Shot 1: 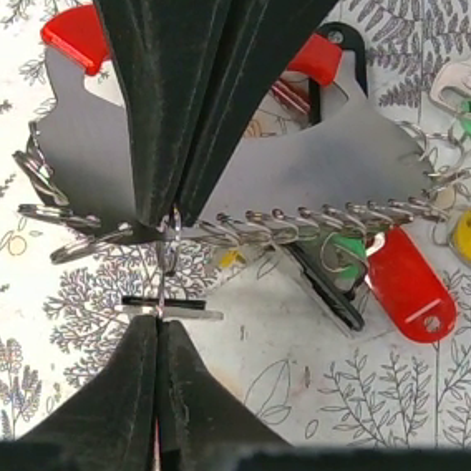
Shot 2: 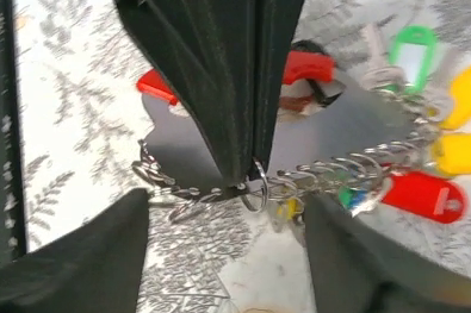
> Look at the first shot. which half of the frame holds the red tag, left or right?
right
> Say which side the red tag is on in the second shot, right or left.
right
